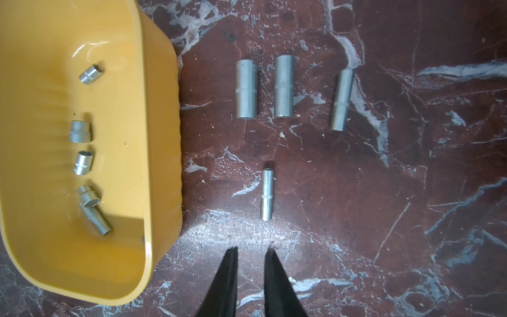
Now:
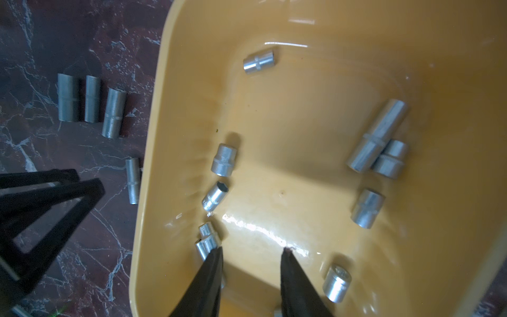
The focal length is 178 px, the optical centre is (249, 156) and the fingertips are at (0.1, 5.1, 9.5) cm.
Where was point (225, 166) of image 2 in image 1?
[80, 135]
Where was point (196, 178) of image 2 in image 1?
[61, 151]
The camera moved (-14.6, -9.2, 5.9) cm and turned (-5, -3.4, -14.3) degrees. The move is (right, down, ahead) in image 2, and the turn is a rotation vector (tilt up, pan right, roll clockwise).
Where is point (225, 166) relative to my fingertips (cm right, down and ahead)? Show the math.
Same point in image 1: (80, 135)
Lens distortion: small
With the camera's turn undone = (80, 135) rotated by (5, 3.4, 14.3) degrees = (107, 82)
Disparity in x = 107 - 225 = -118 px
Pixels from centre = 107 - 249 = -142 px
Depth = (focal length × move right - pixels from centre × move ahead) / disparity = (178 × (-14.6) - (-142) × 5.9) / (-118) = (-2598.8 - (-837.8)) / (-118) = -1761 / (-118) = 14.9 cm
Right of the camera = (x - centre x) × depth / focal length = (225 - 249) × 14.9 / 178 = -2.0 cm
Down from the camera = (y - centre y) × depth / focal length = (166 - 156) × 14.9 / 178 = 0.8 cm
Offset = (right, down, depth) - fingertips = (-2.0, 0.8, 14.9) - (0.1, 5.1, 9.5) = (-2.1, -4.3, 5.4) cm
Would closing now pinch that exact spot? no
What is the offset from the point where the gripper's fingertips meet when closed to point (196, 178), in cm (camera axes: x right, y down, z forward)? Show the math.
Same point in image 1: (61, 151)
Lens distortion: small
With the camera's turn undone = (61, 151) rotated by (5, 3.4, 14.3) degrees = (88, 93)
Disparity in x = 88 - 196 = -108 px
Pixels from centre = 88 - 249 = -161 px
Depth = (focal length × move right - pixels from centre × move ahead) / disparity = (178 × (-14.6) - (-161) × 5.9) / (-108) = (-2598.8 - (-949.9)) / (-108) = -1648.9 / (-108) = 15.3 cm
Right of the camera = (x - centre x) × depth / focal length = (196 - 249) × 15.3 / 178 = -4.6 cm
Down from the camera = (y - centre y) × depth / focal length = (178 - 156) × 15.3 / 178 = 1.9 cm
Offset = (right, down, depth) - fingertips = (-4.6, 1.9, 15.3) - (0.1, 5.1, 9.5) = (-4.7, -3.2, 5.8) cm
Would closing now pinch that exact spot? no
